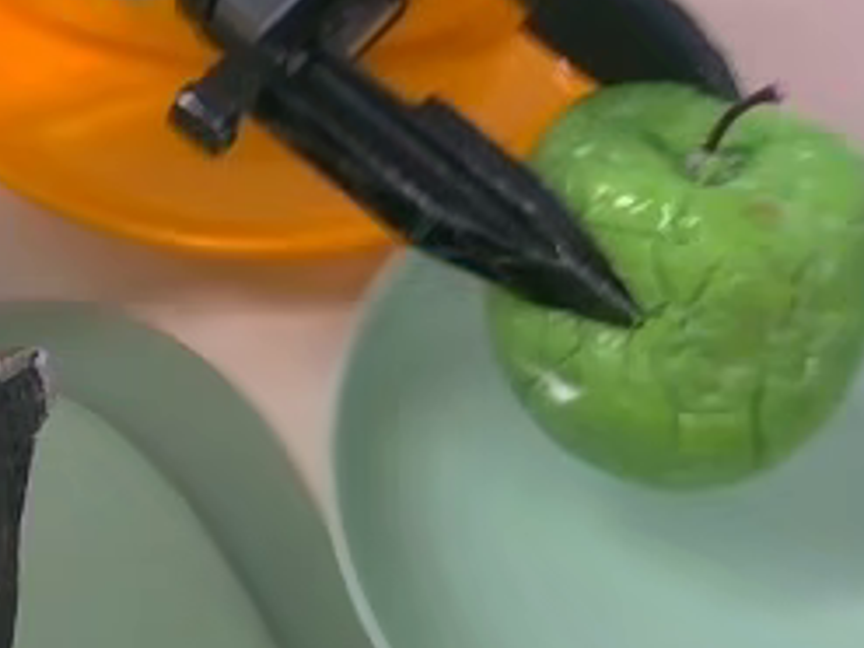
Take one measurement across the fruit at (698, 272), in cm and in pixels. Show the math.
Actual size ≈ 7.3 cm
Edges: (639, 481), (746, 104)
Size in the image = √((746 - 639)² + (481 - 104)²) = 392 px
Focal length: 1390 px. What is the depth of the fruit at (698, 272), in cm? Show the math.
Distance from the camera = focal length · actual size / size in the image = 1390 · 7.3 / 392 = 25.9 cm
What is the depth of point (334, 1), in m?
0.238
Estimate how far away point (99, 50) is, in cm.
36.6
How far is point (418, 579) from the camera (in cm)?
25.9
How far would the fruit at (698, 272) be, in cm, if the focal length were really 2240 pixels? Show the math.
Distance from the camera = focal length · actual size / size in the image = 2240 · 7.3 / 392 = 41.7 cm
